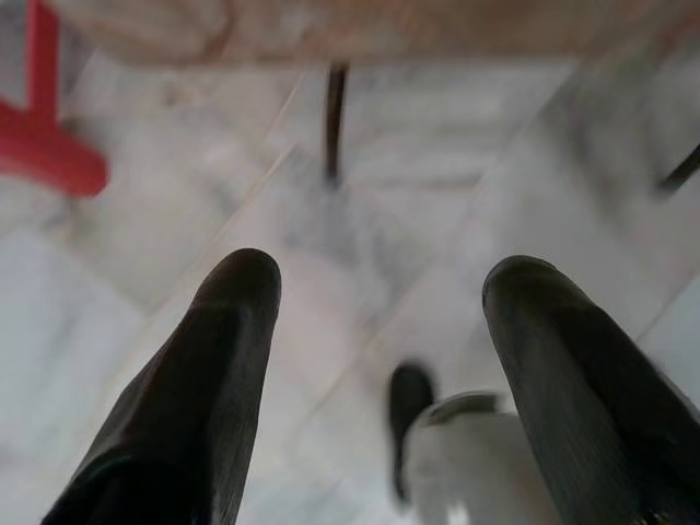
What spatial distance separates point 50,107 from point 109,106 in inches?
4.82

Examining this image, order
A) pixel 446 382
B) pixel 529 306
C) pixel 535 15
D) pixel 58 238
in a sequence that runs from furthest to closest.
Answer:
pixel 58 238
pixel 446 382
pixel 535 15
pixel 529 306

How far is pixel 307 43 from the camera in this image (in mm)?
379

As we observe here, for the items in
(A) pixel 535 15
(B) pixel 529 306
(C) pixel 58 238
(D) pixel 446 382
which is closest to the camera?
(B) pixel 529 306

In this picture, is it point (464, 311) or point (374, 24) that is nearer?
point (374, 24)

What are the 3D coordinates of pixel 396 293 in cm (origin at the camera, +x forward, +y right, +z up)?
(64.0, 6.6, -4.8)

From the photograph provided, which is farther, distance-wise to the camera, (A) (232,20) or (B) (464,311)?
(B) (464,311)

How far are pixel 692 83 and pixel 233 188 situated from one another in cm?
78.4

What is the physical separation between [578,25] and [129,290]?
0.65 m

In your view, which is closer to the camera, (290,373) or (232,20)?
(232,20)

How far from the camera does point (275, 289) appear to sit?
102 millimetres

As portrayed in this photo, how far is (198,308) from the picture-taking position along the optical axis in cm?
7.6

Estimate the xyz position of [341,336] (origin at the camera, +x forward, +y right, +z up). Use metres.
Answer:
(0.641, -0.013, -0.110)

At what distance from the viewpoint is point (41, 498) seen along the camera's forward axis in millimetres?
665

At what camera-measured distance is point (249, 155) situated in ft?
2.21

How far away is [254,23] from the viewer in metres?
0.35

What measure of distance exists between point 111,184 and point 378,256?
43.9cm

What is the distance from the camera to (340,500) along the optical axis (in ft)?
2.04

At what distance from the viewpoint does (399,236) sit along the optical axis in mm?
646

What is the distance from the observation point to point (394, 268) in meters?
0.64

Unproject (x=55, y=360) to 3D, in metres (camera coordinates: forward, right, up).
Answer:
(0.672, -0.452, -0.153)

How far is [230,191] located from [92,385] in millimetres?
359

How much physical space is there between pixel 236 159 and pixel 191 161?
72 millimetres
